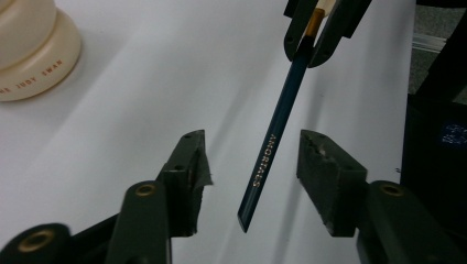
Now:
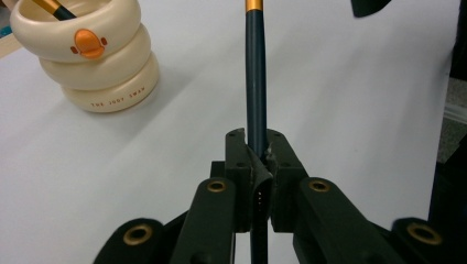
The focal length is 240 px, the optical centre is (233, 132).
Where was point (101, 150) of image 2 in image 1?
[23, 145]
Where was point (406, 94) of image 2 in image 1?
[372, 22]
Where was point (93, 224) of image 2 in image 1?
hidden
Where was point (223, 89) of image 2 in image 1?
[162, 49]
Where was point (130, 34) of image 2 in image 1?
out of view
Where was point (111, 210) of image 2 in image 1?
[45, 215]
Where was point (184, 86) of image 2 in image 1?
[116, 52]
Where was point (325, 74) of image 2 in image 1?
[280, 12]
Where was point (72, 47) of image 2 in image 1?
out of view
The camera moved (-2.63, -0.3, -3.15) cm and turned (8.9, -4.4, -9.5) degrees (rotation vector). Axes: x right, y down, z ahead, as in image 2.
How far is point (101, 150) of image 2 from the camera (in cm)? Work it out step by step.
In image 1: (23, 145)
Lens distortion: small
Corrected for the turn = (23, 145) rotated by (-8.9, 4.4, 9.5) degrees = (50, 149)
Shift in x = 50 - 101 = -51 px
Pixels from centre = 50 - 233 = -183 px
Depth = (focal length * move right - pixels from centre * move ahead) / shift = (240 * (-2.63) - (-183) * (-3.15)) / (-51) = (-631.2 - 576.45) / (-51) = -1207.65 / (-51) = 23.7 cm
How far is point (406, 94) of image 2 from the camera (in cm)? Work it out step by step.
In image 1: (372, 22)
Lens distortion: small
Corrected for the turn = (372, 22) rotated by (-8.9, 4.4, 9.5) degrees = (403, 85)
Shift in y = 85 - 94 = -9 px, too small to triangulate
Depth ~ 26.4 cm
